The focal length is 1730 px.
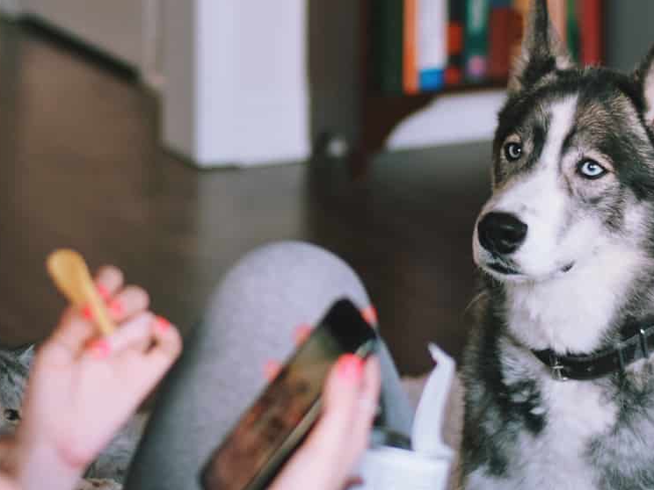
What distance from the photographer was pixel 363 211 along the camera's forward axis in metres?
4.10

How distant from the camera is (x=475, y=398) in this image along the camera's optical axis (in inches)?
80.2

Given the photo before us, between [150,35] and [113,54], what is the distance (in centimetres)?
30

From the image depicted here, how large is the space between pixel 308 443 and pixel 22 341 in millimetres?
2242

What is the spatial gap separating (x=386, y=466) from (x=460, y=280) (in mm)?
2491

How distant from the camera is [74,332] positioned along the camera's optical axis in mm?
1246

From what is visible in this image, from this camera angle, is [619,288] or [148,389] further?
[619,288]

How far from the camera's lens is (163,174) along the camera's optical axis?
432cm

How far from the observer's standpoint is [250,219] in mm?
4003

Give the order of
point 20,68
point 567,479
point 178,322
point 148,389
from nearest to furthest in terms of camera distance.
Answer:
1. point 148,389
2. point 567,479
3. point 178,322
4. point 20,68

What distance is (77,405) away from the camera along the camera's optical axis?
124 centimetres

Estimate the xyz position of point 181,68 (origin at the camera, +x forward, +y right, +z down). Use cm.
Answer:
(438, -37, -44)

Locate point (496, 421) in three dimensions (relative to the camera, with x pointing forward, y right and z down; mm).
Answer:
(1996, 196, 205)

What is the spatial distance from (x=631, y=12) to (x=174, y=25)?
124 centimetres

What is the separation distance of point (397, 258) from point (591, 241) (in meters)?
1.79

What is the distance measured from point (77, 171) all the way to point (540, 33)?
7.85ft

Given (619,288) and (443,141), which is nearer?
(619,288)

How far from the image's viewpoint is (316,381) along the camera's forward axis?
3.70ft

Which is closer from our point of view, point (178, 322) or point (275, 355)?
point (275, 355)

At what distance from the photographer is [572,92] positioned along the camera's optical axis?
2.01 m

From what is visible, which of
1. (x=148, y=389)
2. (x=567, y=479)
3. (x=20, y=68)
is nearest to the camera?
(x=148, y=389)

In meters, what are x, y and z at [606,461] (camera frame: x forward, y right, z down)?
(1.91, 0.31, 0.24)

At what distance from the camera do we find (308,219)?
13.2 ft
